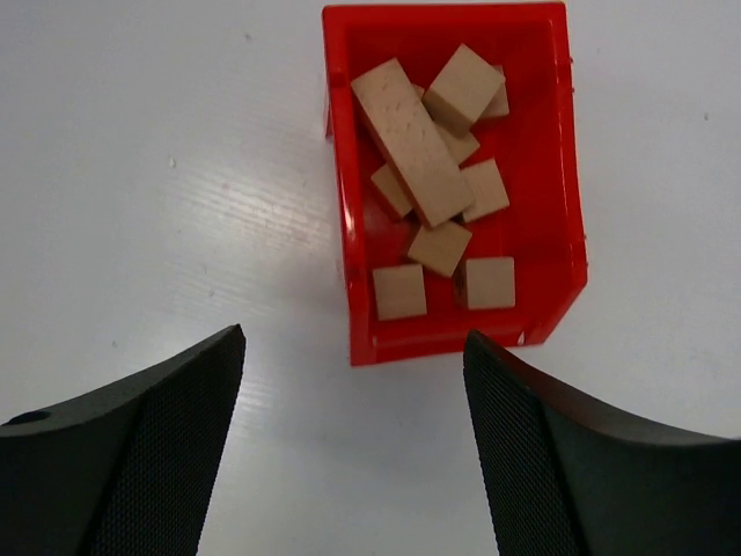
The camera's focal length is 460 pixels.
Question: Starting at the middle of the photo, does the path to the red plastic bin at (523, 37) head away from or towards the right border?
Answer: Towards

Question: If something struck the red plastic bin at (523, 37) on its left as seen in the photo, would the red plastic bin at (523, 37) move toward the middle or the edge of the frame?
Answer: The edge

